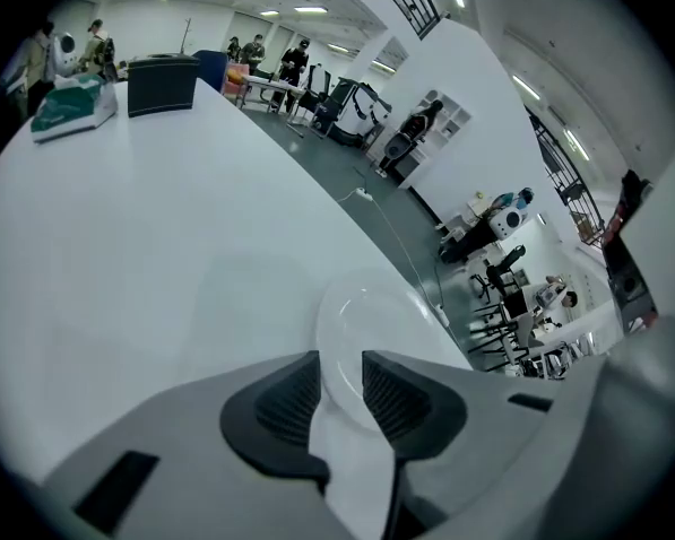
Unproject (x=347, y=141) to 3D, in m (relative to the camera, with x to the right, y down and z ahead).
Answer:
(0.175, -2.321, 2.648)

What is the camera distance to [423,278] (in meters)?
1.85

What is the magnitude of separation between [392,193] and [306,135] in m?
1.68

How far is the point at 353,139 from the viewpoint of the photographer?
268.1 cm

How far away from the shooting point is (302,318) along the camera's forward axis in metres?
0.12

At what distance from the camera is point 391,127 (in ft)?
8.20

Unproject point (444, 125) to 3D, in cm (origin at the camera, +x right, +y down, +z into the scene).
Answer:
(190.5, -258.8, 218.2)

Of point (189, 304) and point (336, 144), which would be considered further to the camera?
point (336, 144)

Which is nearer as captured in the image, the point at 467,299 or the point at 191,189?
the point at 191,189

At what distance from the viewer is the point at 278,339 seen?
10.6 centimetres

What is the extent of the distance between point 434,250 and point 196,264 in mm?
2798

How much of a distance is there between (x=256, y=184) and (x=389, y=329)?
0.20 m

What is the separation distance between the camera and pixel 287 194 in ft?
0.58

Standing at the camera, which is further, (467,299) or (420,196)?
(420,196)

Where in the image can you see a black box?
(163, 83)

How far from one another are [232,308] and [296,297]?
0.05 meters

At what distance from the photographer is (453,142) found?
7.488 ft

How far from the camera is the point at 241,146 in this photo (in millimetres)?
180
